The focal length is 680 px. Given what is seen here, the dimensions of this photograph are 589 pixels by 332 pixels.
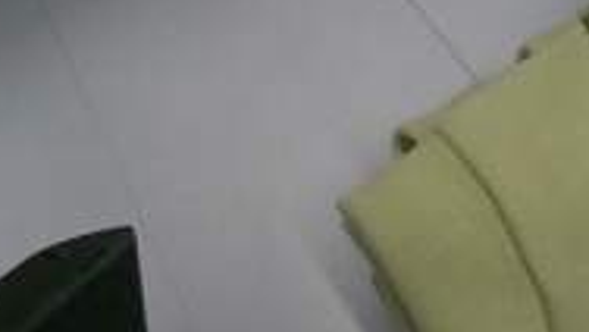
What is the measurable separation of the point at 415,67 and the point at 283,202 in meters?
0.049

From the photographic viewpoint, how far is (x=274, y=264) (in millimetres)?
168

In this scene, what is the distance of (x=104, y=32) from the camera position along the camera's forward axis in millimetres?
219

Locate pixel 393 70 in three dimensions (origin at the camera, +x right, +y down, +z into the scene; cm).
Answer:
(2.7, -2.5, 18.1)

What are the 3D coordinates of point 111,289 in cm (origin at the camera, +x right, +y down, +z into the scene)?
(-2.2, 1.5, 8.7)

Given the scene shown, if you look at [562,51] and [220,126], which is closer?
[562,51]

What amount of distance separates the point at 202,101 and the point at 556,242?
115mm

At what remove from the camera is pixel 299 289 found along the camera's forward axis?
0.534ft

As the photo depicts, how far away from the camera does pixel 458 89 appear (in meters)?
0.172

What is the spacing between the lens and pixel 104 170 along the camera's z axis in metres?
0.196

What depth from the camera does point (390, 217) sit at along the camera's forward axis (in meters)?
0.113

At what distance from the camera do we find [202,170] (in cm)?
18.6

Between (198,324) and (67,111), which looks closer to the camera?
(198,324)

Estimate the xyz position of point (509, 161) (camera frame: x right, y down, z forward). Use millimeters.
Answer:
(37, -1, 114)

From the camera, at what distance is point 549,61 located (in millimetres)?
125

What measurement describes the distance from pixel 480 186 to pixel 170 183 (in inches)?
3.87

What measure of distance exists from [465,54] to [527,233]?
0.078m

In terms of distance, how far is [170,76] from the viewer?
203mm

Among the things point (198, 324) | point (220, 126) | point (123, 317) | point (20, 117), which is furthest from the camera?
point (20, 117)

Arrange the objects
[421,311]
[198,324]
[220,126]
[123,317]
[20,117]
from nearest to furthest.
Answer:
[123,317] → [421,311] → [198,324] → [220,126] → [20,117]

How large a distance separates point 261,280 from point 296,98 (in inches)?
1.98

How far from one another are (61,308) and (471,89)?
122mm

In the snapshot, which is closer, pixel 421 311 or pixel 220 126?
pixel 421 311
